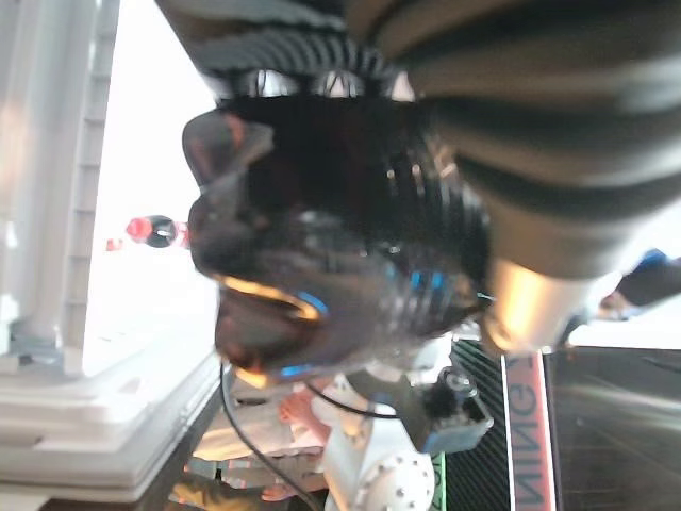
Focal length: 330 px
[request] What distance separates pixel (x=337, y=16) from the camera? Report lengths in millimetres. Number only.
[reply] 63
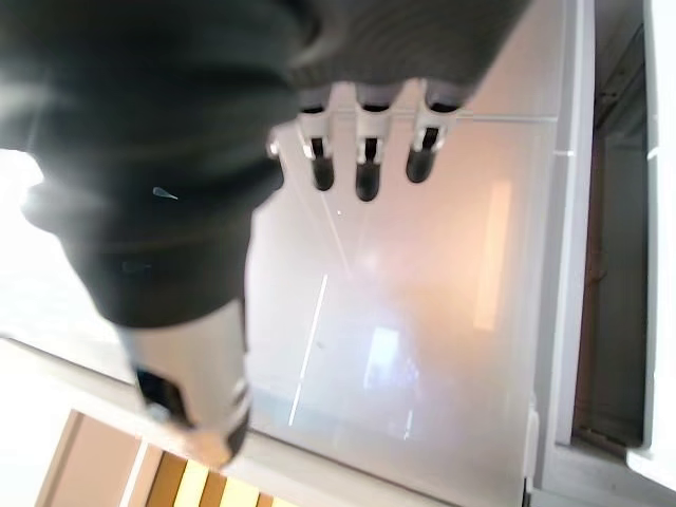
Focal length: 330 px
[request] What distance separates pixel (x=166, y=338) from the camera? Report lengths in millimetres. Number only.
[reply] 71
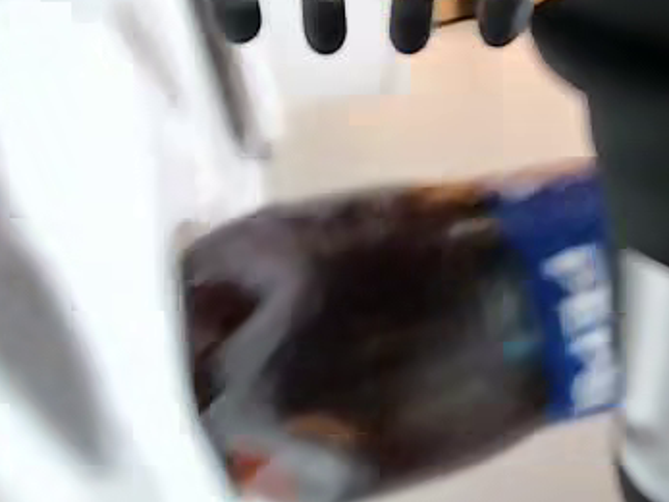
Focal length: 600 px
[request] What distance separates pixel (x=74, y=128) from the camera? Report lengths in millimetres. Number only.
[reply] 129
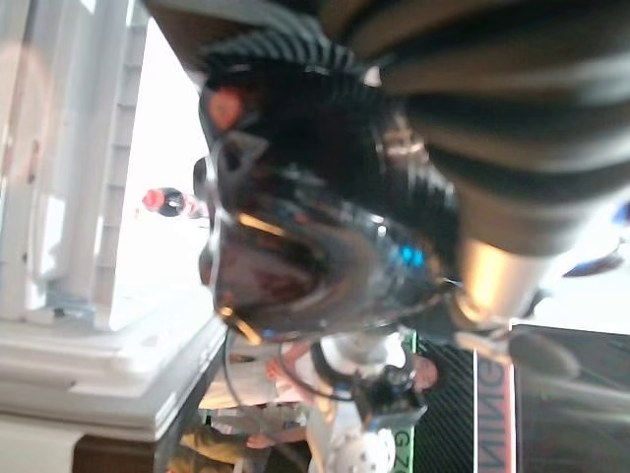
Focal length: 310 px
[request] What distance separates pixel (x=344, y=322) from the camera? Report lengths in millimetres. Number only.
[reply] 100
